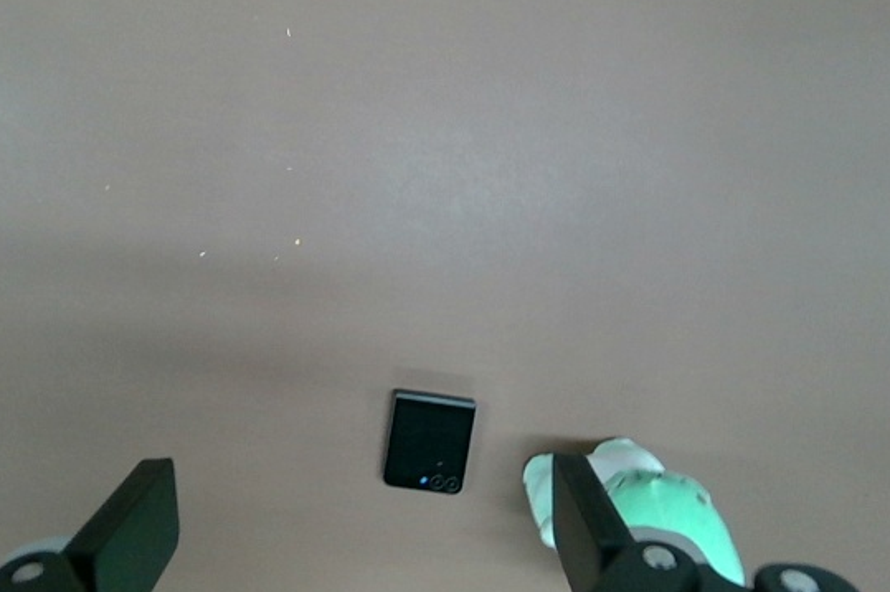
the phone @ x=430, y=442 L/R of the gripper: right
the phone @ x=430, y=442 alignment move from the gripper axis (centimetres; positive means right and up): [3, -17]
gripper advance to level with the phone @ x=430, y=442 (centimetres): 38
